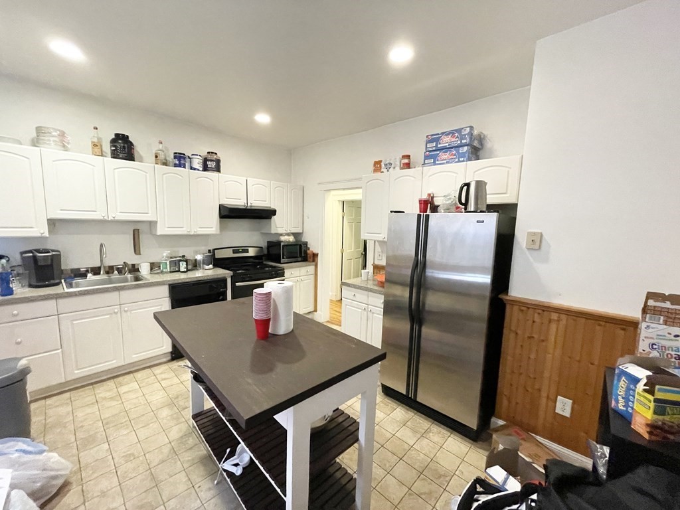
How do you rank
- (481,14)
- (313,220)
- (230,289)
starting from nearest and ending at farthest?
(481,14), (230,289), (313,220)

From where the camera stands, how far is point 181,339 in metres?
1.35

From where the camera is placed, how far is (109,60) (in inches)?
79.3

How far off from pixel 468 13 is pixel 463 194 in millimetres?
1125

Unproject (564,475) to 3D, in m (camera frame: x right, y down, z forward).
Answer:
(0.66, 0.64, 0.79)

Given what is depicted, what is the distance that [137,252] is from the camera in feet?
10.2

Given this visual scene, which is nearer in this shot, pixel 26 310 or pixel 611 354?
pixel 611 354

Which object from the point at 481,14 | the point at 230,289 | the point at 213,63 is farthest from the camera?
the point at 230,289

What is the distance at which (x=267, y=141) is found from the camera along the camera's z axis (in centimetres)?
398

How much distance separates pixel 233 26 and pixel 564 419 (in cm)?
324

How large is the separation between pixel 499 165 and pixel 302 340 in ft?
6.55

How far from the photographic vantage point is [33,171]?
7.48ft

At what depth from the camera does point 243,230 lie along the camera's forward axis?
4.07 meters

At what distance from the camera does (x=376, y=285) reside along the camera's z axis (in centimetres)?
288

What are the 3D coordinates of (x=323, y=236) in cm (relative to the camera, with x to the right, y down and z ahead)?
(-25, -28, 416)

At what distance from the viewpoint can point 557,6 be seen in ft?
4.77

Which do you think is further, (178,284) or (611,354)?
(178,284)

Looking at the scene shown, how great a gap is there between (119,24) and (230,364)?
2.11 m

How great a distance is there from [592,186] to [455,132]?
1.12 meters

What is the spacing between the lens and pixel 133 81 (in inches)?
91.4

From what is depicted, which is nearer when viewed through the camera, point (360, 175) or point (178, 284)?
point (178, 284)

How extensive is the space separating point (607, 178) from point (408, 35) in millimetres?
1456

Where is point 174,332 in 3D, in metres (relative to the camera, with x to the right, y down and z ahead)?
(-0.87, 0.41, 1.43)
